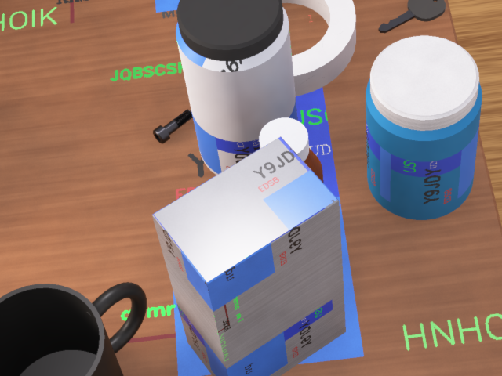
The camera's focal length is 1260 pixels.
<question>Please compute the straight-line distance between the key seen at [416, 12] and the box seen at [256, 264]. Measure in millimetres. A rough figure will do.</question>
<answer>356 millimeters</answer>
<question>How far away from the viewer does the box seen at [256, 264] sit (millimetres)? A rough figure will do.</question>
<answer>695 millimeters</answer>
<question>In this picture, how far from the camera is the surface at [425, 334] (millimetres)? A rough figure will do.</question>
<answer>826 millimeters</answer>
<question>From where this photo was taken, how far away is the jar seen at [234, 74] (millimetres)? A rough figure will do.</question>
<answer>796 millimeters</answer>
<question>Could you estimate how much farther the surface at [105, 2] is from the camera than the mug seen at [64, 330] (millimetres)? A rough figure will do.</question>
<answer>200 millimeters</answer>
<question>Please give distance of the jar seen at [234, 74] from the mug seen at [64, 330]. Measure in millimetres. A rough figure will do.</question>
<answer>199 millimeters</answer>
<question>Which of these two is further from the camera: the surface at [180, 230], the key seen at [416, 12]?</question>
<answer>the key seen at [416, 12]</answer>
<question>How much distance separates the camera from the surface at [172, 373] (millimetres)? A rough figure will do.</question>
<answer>826 millimeters</answer>
